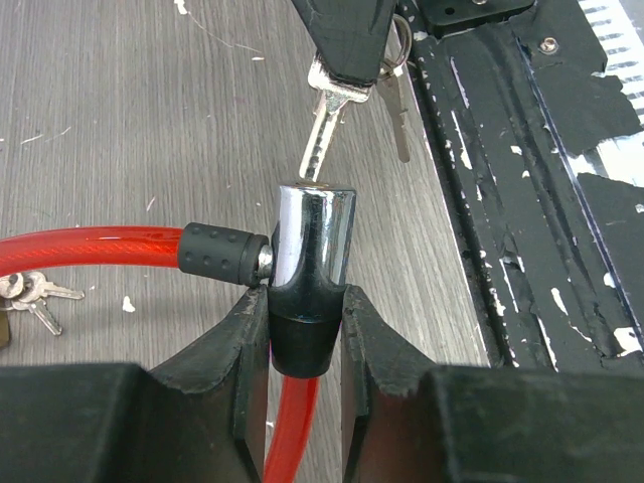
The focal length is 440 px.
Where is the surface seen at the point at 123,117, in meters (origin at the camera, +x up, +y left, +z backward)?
(0.086, 0.138, -0.297)

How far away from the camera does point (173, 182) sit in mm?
274

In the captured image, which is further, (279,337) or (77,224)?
(77,224)

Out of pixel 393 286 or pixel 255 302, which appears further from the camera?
pixel 393 286

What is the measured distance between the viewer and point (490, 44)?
27.8cm

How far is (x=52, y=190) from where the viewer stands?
11.16 inches

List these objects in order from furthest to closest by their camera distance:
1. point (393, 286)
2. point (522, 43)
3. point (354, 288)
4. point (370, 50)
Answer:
point (522, 43) > point (393, 286) > point (354, 288) > point (370, 50)

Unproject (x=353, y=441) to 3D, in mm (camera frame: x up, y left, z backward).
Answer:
(-39, -6, -85)

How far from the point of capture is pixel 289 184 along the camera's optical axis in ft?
0.409

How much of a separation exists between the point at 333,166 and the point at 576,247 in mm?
139

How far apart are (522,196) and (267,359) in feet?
0.601

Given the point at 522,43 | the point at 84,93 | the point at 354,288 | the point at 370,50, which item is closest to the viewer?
the point at 370,50

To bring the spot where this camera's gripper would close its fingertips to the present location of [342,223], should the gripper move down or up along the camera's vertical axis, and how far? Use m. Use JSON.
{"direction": "up", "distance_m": 0.024}

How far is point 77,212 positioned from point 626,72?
1.139 ft

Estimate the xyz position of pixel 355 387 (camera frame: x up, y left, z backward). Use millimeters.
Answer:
(-27, -6, -81)

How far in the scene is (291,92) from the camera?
0.939 ft

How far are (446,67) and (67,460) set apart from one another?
0.965 ft

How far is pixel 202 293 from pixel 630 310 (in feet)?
0.723

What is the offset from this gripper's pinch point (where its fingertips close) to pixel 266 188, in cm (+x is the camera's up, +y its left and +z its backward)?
(5.1, 2.7, -11.5)

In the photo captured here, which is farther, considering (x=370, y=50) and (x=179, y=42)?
(x=179, y=42)

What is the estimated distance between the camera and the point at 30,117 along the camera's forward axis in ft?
1.010

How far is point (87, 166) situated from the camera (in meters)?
0.286

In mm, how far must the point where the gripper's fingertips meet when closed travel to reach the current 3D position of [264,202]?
122

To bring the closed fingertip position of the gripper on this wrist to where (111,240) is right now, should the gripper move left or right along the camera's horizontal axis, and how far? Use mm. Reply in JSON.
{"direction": "left", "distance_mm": 60}

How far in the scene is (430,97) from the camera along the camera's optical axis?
27.2 cm

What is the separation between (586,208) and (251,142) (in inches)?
7.73

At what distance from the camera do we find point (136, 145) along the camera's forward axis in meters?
0.287
